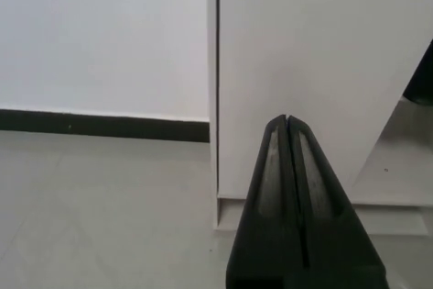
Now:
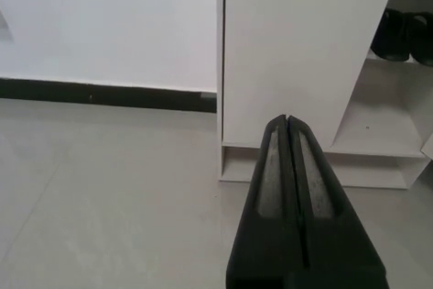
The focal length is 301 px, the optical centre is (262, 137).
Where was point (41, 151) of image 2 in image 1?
[10, 194]
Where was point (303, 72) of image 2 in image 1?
[316, 124]
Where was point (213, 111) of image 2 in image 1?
[209, 142]
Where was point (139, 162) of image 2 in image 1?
[123, 208]
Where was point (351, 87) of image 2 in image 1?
[374, 139]
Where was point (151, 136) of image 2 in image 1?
[138, 173]
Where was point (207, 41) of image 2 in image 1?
[201, 68]
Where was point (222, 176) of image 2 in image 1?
[219, 226]
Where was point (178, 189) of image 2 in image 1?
[166, 242]
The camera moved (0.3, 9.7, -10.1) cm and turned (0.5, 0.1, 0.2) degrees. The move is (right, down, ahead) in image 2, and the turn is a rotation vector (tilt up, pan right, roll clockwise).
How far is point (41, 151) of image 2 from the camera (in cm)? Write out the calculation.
In image 1: (10, 194)
Lens distortion: small
Corrected for the turn = (10, 194) rotated by (-0.5, -0.1, -0.2) degrees = (9, 198)
Parallax in y = 198 - 151 = 47 px
Pixels from centre = 198 - 137 = 61 px
Depth = (focal length · move down - pixels from centre · move ahead) / parallax = (301 · 9.7 - 61 · (-10.1)) / 47 = (2919.7 - (-616.1)) / 47 = 3535.8 / 47 = 75.2 cm
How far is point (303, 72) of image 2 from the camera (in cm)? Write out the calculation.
In image 1: (316, 124)
Lens distortion: small
Corrected for the turn = (316, 124) rotated by (-0.5, -0.1, -0.2) degrees = (315, 126)
Parallax in y = 126 - 72 = 54 px
Pixels from centre = 126 - 137 = -11 px
Depth = (focal length · move down - pixels from centre · move ahead) / parallax = (301 · 9.7 - (-11) · (-10.1)) / 54 = (2919.7 - 111.1) / 54 = 2808.6 / 54 = 52.0 cm
